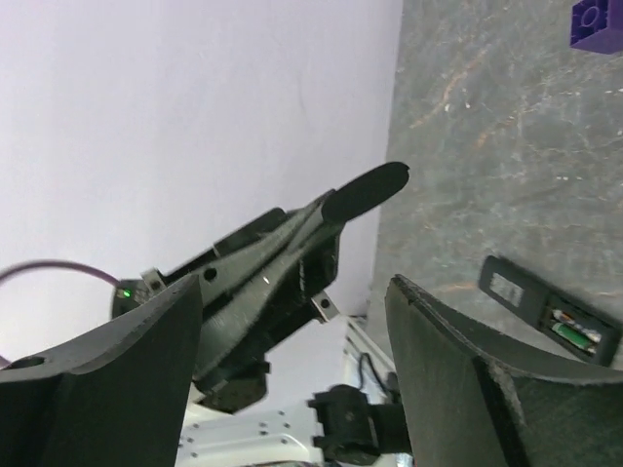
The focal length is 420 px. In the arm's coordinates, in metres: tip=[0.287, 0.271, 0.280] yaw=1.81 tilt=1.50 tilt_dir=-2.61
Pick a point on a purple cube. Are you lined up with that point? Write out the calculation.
Purple cube: pixel (612, 21)
Where the gripper would land if lowered straight down: right of the image
Offset right in the image ≈ -0.012 m
Offset up in the image ≈ 0.203 m
Image right, in the arm's axes = (cos(yaw), sin(yaw)) = (cos(1.81), sin(1.81)) = (-0.237, 0.972)
Image up, in the arm's axes = (-sin(yaw), cos(yaw)) = (-0.972, -0.237)
Move = offset right · image right + offset up · image up = -0.012 · (-0.237, 0.972) + 0.203 · (-0.972, -0.237) = (-0.194, -0.060) m
New position = tip + move = (0.287, 0.271) + (-0.194, -0.060) = (0.093, 0.211) m
Length of the move = √((-0.194)² + (-0.060)²) = 0.203 m
Lined up (within 0.02 m)? 0.203 ≥ 0.02, so no
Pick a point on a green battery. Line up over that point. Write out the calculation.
Green battery: pixel (573, 334)
Where the gripper would land if lowered straight down: right of the image
Offset right in the image ≈ -0.135 m
Offset up in the image ≈ 0.010 m
Image right, in the arm's axes = (cos(yaw), sin(yaw)) = (cos(1.81), sin(1.81)) = (-0.237, 0.972)
Image up, in the arm's axes = (-sin(yaw), cos(yaw)) = (-0.972, -0.237)
Move = offset right · image right + offset up · image up = -0.135 · (-0.237, 0.972) + 0.010 · (-0.972, -0.237) = (0.022, -0.134) m
New position = tip + move = (0.287, 0.271) + (0.022, -0.134) = (0.309, 0.137) m
Length of the move = √(0.022² + (-0.134)²) = 0.136 m
Lined up to begin with (within 0.02 m)? 0.136 ≥ 0.02, so no
